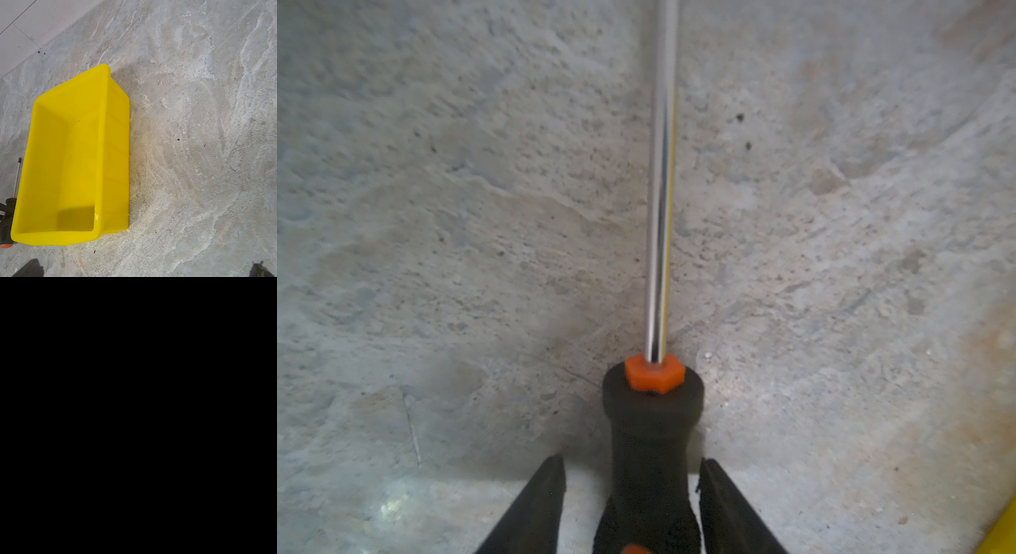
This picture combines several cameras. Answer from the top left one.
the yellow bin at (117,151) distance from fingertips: 21 centimeters
